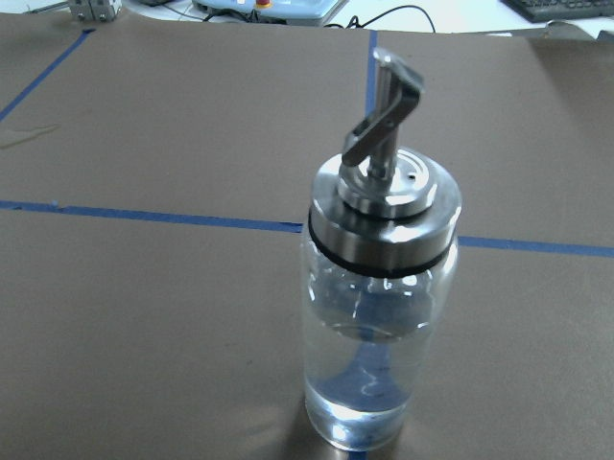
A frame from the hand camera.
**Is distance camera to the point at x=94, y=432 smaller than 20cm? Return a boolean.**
False

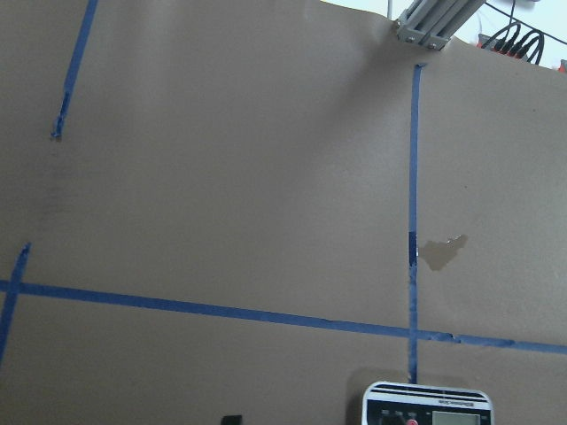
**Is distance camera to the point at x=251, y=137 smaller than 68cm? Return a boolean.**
True

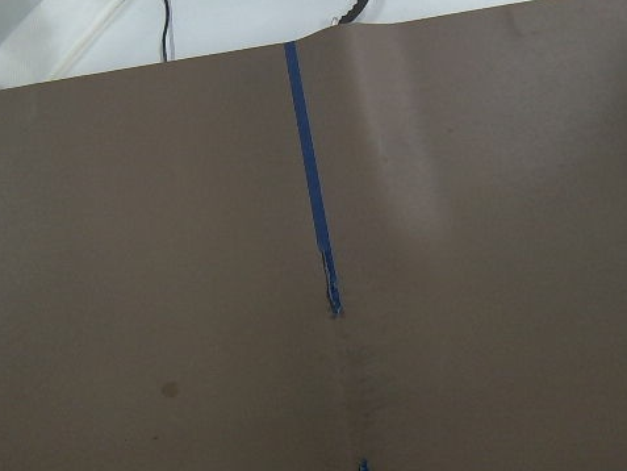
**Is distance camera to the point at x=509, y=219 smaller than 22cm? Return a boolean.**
False

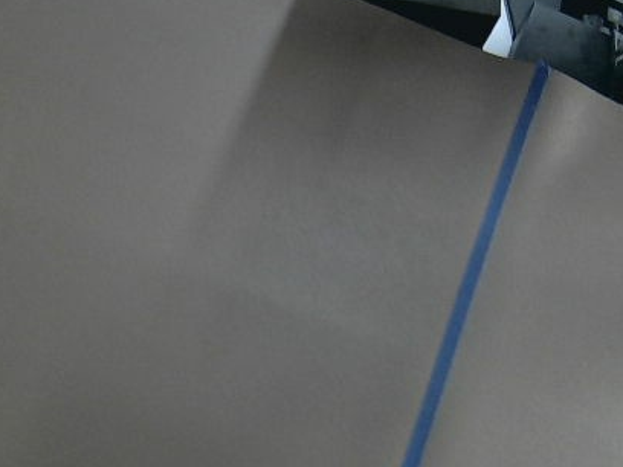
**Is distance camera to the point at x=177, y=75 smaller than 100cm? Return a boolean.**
True

